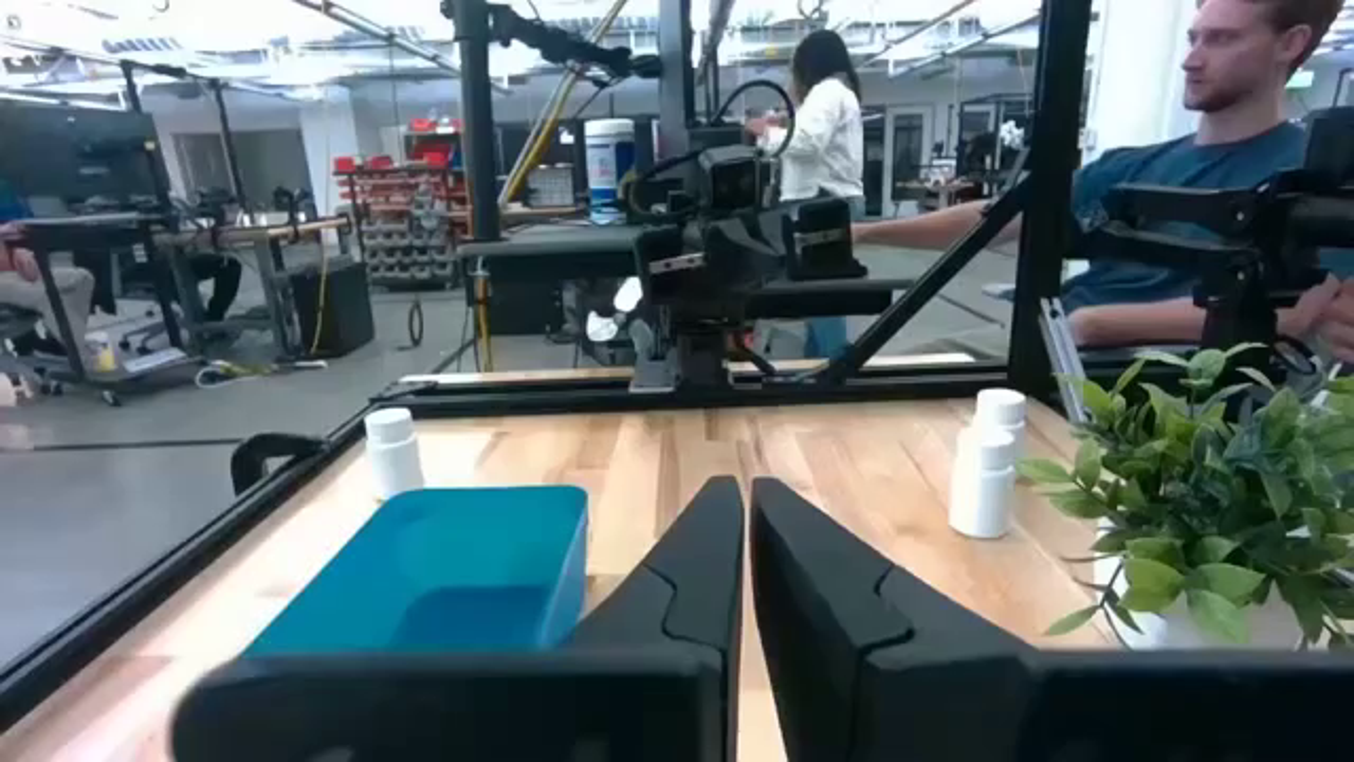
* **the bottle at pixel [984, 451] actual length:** 7.9 cm.
